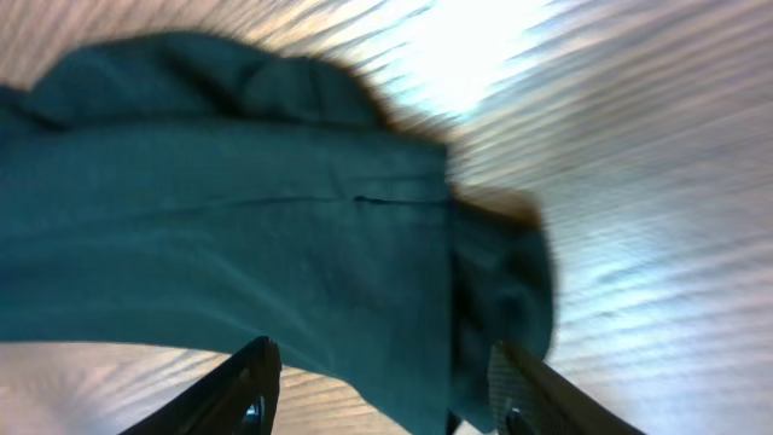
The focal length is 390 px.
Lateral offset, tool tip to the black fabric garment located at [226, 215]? left by 0.083 m
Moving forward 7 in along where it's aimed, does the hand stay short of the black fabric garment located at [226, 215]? nope
